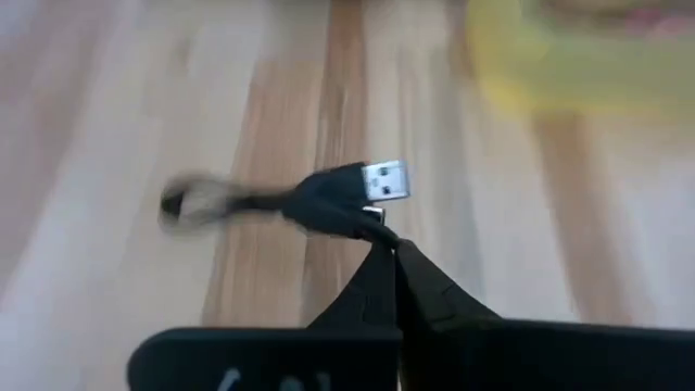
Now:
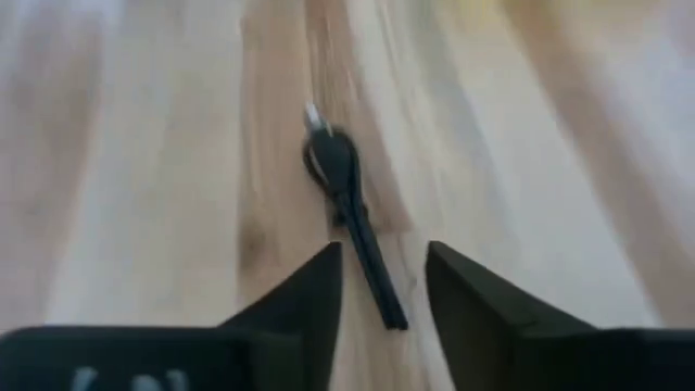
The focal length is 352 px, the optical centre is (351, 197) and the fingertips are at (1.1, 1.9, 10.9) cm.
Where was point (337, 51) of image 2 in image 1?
[347, 141]
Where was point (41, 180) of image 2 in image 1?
out of view
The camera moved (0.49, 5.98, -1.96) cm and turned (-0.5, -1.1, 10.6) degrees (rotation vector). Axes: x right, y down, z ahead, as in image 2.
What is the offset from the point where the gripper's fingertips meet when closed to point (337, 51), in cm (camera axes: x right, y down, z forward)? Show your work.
In image 1: (347, 141)
Lens distortion: small
Corrected for the turn = (347, 141) rotated by (0.5, 1.1, -10.6) degrees = (343, 139)
Shift in y = 139 - 51 = 88 px
Pixels from centre = 139 - 197 = -58 px
Depth = (focal length × move down - pixels from centre × move ahead) / shift = (352 × 5.98 - (-58) × (-1.96)) / 88 = (2104.96 - 113.68) / 88 = 1991.28 / 88 = 22.6 cm
Right of the camera = (x - centre x) × depth / focal length = (337 - 351) × 22.6 / 352 = -0.9 cm
Down from the camera = (y - centre y) × depth / focal length = (51 - 197) × 22.6 / 352 = -9.4 cm
From the fingertips = (right, down, depth) - fingertips = (-0.9, -9.4, 22.6) - (1.1, 1.9, 10.9) = (-2.0, -11.3, 11.7) cm
Would the fingertips close on that exact spot? no
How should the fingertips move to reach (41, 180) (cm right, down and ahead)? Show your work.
In image 1: out of view, so can't triangulate
Estimated depth ≈ 19.6 cm
Right of the camera ≈ -17.5 cm
Down from the camera ≈ -0.9 cm
From the fingertips = (right, down, depth) - fingertips = (-17.5, -0.9, 19.6) - (1.1, 1.9, 10.9) = (-18.6, -2.8, 8.7) cm
Would the fingertips close on that exact spot? no
